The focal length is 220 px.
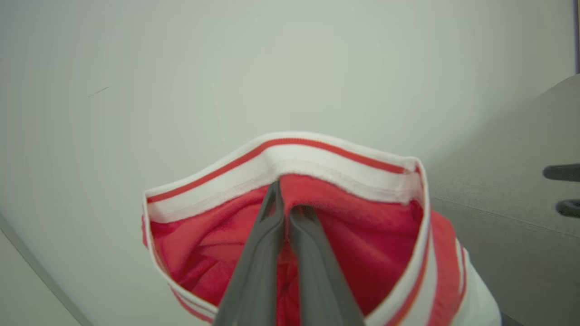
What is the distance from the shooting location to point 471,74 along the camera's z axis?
93.9 cm

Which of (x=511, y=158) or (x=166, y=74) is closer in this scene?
(x=511, y=158)

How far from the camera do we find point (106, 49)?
54.1cm

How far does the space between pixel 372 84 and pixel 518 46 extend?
945 millimetres

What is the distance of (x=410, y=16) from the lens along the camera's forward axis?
2.594 ft

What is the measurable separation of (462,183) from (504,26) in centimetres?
105.0

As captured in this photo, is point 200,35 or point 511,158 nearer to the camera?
point 511,158

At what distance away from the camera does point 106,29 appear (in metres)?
0.535

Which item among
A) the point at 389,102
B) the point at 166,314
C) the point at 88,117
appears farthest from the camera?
the point at 389,102

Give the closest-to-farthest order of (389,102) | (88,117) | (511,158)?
1. (511,158)
2. (88,117)
3. (389,102)

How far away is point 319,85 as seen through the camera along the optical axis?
28.79 inches

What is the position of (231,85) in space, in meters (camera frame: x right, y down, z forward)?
(-0.172, -0.257, 0.648)

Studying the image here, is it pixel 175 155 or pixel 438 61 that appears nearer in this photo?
pixel 175 155

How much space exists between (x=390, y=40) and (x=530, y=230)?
2.375 ft

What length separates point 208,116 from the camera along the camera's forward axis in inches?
25.31

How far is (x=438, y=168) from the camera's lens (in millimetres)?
609

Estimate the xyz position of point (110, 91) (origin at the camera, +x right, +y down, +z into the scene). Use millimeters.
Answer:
(-468, -214, 557)

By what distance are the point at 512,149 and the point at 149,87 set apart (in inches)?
37.23

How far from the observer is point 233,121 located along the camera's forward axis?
26.23 inches

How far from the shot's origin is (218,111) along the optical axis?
0.648 metres

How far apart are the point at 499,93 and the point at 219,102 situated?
4.306ft

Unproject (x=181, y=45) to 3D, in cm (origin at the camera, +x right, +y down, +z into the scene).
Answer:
(-29.7, -34.8, 59.0)

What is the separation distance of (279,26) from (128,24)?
16.07 inches
